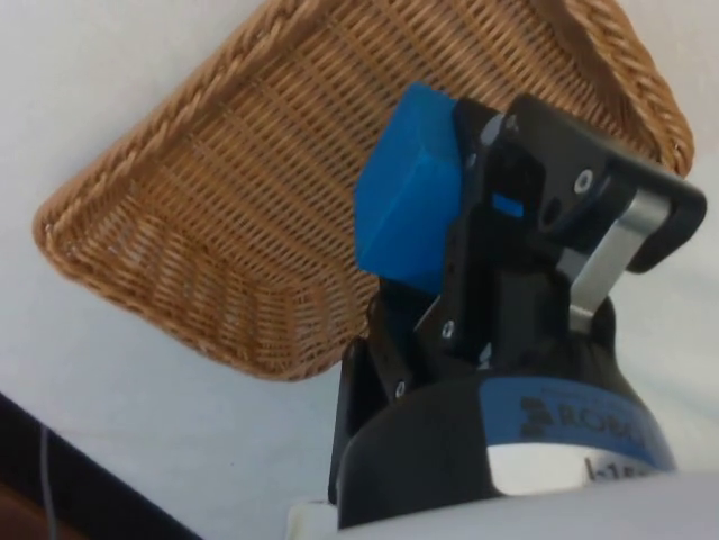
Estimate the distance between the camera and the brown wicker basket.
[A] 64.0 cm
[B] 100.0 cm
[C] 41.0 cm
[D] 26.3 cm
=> [C]
